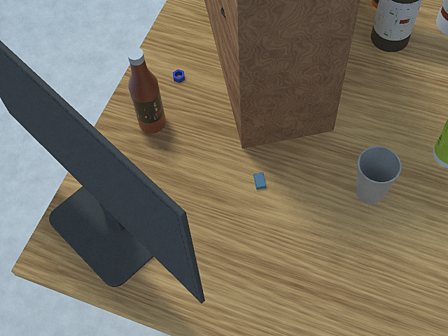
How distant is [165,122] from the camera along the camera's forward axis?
1373 mm

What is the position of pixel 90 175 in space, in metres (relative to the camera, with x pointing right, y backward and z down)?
(-0.217, -1.025, 0.012)

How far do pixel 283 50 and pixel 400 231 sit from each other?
1.420 feet

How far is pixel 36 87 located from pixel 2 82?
219mm

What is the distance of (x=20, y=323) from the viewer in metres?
2.096

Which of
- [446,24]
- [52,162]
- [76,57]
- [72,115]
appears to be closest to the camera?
[72,115]

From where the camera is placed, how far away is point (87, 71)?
2612 mm

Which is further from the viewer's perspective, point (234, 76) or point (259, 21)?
point (234, 76)

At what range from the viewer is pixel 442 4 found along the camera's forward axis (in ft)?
4.707

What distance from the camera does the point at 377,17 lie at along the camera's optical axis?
1.397 metres

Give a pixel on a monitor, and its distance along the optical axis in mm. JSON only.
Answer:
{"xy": [105, 184], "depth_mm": 980}

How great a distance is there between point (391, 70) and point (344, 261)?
48.0 cm

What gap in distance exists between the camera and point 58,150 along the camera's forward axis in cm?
110.5

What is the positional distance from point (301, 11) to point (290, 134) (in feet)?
1.207

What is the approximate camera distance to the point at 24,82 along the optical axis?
925 mm

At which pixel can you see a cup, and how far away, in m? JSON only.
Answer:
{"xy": [378, 170], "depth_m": 1.253}

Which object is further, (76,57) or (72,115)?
(76,57)

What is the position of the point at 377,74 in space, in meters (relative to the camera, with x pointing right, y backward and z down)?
(0.347, -1.419, -0.211)

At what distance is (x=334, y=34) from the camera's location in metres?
1.075
